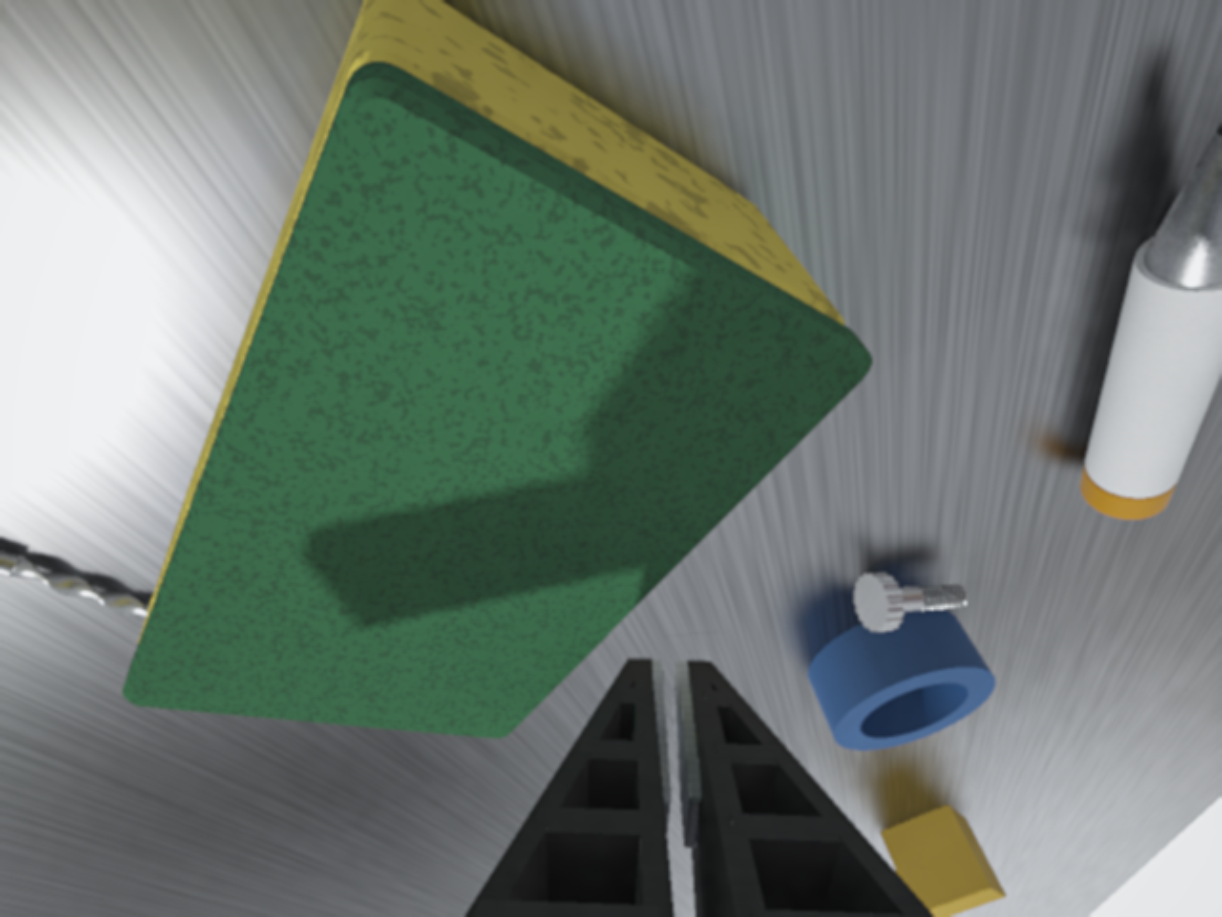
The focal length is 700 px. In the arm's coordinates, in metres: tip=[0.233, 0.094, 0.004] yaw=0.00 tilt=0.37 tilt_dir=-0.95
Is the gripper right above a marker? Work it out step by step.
Marker: pixel (1161, 354)
Spot straight below the gripper: (618, 503)
Offset right in the image: about 0.092 m
Offset up in the image: about 0.035 m
Image right, in the arm's axes = (cos(yaw), sin(yaw)) = (cos(0.00), sin(0.00)) = (1.000, 0.000)
Image up, in the arm's axes = (-sin(yaw), cos(yaw)) = (0.000, 1.000)
Move = offset right * image right + offset up * image up = 0.092 * (1.000, 0.000) + 0.035 * (0.000, 1.000) = (0.092, 0.035) m
New position = tip + move = (0.233, 0.094) + (0.092, 0.035) = (0.325, 0.129) m
Length of the move = sqrt(0.092^2 + 0.035^2) = 0.098 m
Lined up (within 0.02 m)? 0.098 >= 0.02, so no
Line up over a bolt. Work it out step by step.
Bolt: pixel (890, 600)
Spot straight below the gripper: (618, 503)
Offset right in the image: about 0.066 m
Offset up in the image: about -0.036 m
Image right, in the arm's axes = (cos(yaw), sin(yaw)) = (cos(0.00), sin(0.00)) = (1.000, 0.000)
Image up, in the arm's axes = (-sin(yaw), cos(yaw)) = (0.000, 1.000)
Move = offset right * image right + offset up * image up = 0.066 * (1.000, 0.000) + (-0.036) * (0.000, 1.000) = (0.066, -0.036) m
New position = tip + move = (0.233, 0.094) + (0.066, -0.036) = (0.299, 0.058) m
Length of the move = sqrt(0.066^2 + (-0.036)^2) = 0.075 m
Lined up before the move (within 0.02 m)? 0.075 >= 0.02, so no
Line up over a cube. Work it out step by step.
Cube: pixel (942, 862)
Spot straight below the gripper: (618, 503)
Offset right in the image: about 0.161 m
Offset up in the image: about -0.263 m
Image right, in the arm's axes = (cos(yaw), sin(yaw)) = (cos(0.00), sin(0.00)) = (1.000, 0.000)
Image up, in the arm's axes = (-sin(yaw), cos(yaw)) = (0.000, 1.000)
Move = offset right * image right + offset up * image up = 0.161 * (1.000, 0.000) + (-0.263) * (0.000, 1.000) = (0.161, -0.263) m
New position = tip + move = (0.233, 0.094) + (0.161, -0.263) = (0.394, -0.169) m
Length of the move = sqrt(0.161^2 + (-0.263)^2) = 0.308 m
Lined up before the move (within 0.02 m)? 0.308 >= 0.02, so no
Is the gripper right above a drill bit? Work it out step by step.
Drill bit: pixel (69, 585)
Spot straight below the gripper: (618, 503)
Offset right in the image: about -0.101 m
Offset up in the image: about 0.000 m
Image right, in the arm's axes = (cos(yaw), sin(yaw)) = (cos(0.00), sin(0.00)) = (1.000, 0.000)
Image up, in the arm's axes = (-sin(yaw), cos(yaw)) = (0.000, 1.000)
Move = offset right * image right + offset up * image up = -0.101 * (1.000, 0.000) + 0.000 * (0.000, 1.000) = (-0.101, 0.000) m
New position = tip + move = (0.233, 0.094) + (-0.101, 0.000) = (0.132, 0.094) m
Length of the move = sqrt((-0.101)^2 + 0.000^2) = 0.101 m
Lined up (within 0.02 m)? 0.101 >= 0.02, so no
